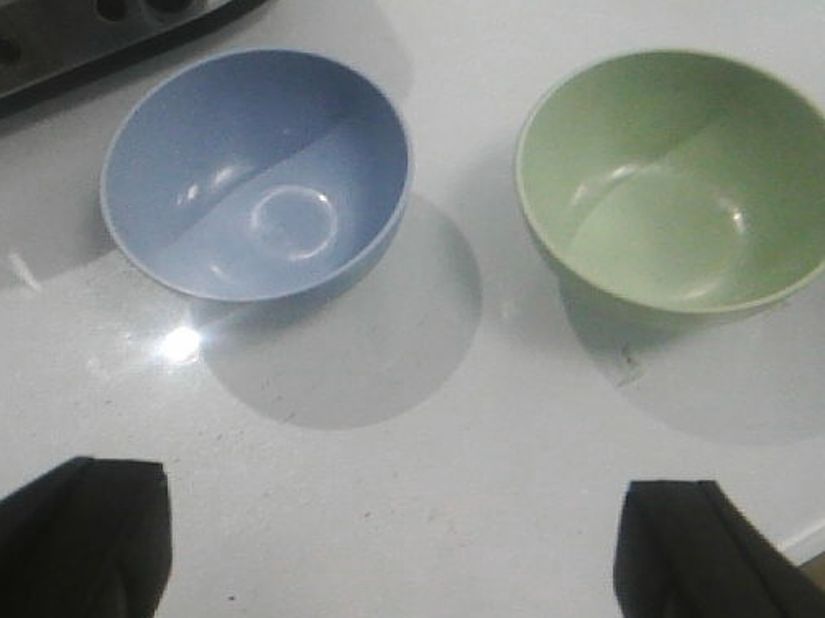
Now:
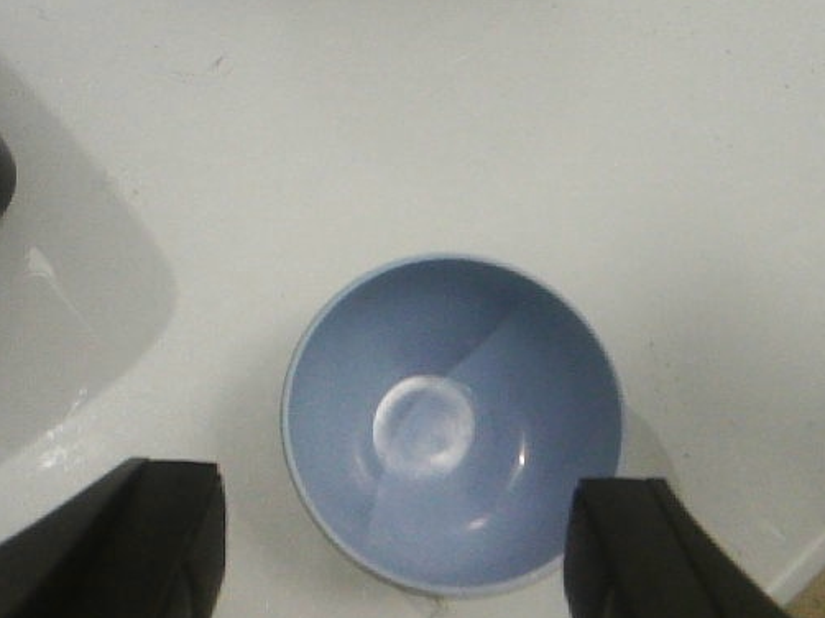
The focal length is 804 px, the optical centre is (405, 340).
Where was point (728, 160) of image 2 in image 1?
out of view
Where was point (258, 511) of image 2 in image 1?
[468, 263]
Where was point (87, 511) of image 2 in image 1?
on the gripper
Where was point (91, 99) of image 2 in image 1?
out of view
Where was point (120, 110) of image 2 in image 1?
out of view
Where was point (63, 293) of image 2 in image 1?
hidden
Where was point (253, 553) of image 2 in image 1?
[459, 295]
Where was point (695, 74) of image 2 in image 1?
out of view
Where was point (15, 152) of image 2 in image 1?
out of view
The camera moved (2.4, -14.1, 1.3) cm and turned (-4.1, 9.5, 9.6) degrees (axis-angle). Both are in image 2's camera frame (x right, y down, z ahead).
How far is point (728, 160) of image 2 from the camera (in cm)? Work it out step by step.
Same point in image 1: out of view, so can't triangulate
Depth by eye: about 43.9 cm
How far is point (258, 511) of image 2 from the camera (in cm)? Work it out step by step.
Same point in image 1: (468, 263)
Lens distortion: small
Without the rotation = (468, 263) rotated by (4.1, -9.5, -9.6) degrees = (316, 206)
Disparity in y = 206 - 511 = -305 px
Pixels from centre = 206 - 340 = -134 px
Depth = (focal length * move down - pixels from centre * move ahead) / disparity = (804 * (-14.1) - (-134) * 1.3) / (-305) = (-11336.4 - (-174.2)) / (-305) = -11162.2 / (-305) = 36.6 cm
